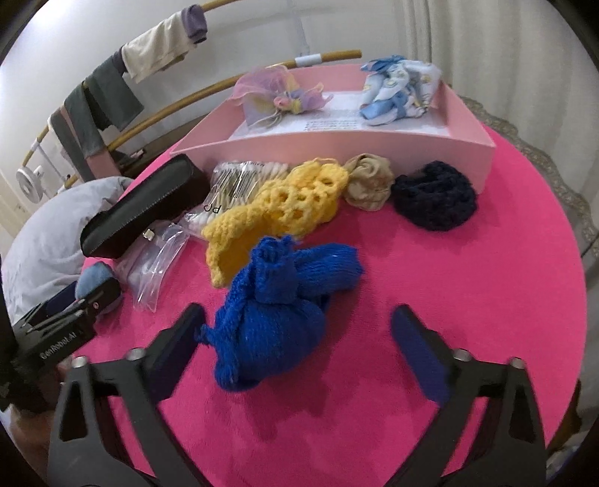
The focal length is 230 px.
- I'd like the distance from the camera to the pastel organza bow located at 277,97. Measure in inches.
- The camera is 9.8 inches from the pastel organza bow located at 277,97.
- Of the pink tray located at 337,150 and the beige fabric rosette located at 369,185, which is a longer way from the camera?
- The pink tray is deeper.
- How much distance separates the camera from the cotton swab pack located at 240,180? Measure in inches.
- That's 6.3 inches.
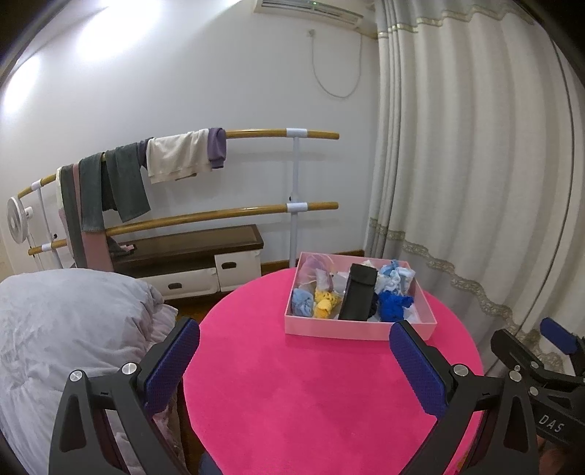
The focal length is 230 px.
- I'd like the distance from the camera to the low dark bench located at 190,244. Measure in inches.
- The camera is 51.9 inches from the low dark bench located at 190,244.
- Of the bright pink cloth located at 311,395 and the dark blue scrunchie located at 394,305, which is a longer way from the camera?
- The dark blue scrunchie is deeper.
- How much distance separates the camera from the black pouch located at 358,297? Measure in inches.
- That's 15.0 inches.
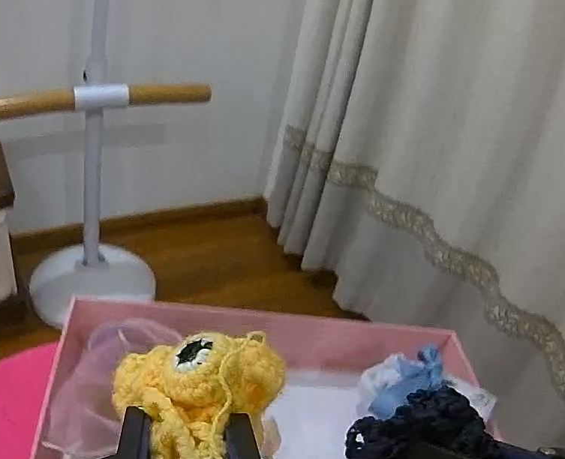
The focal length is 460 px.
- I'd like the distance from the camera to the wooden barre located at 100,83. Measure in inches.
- The camera is 38.9 inches from the wooden barre located at 100,83.
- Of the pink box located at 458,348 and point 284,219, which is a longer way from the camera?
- Point 284,219 is deeper.
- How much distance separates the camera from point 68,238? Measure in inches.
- That's 55.6 inches.
